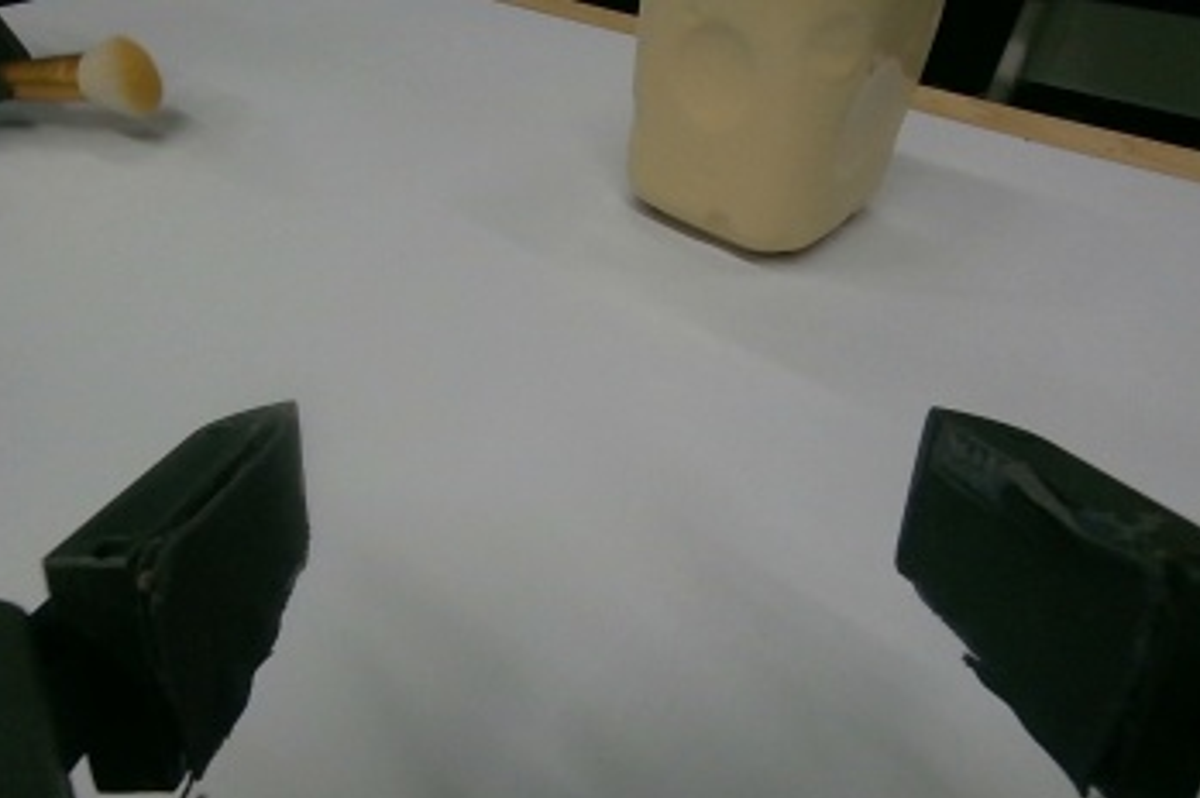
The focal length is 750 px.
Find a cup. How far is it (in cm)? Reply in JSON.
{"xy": [775, 104], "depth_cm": 23.4}
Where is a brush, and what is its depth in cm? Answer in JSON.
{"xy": [94, 73], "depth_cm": 32.5}
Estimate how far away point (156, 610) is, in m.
0.063
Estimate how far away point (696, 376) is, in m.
0.230
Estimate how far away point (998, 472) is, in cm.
7.8
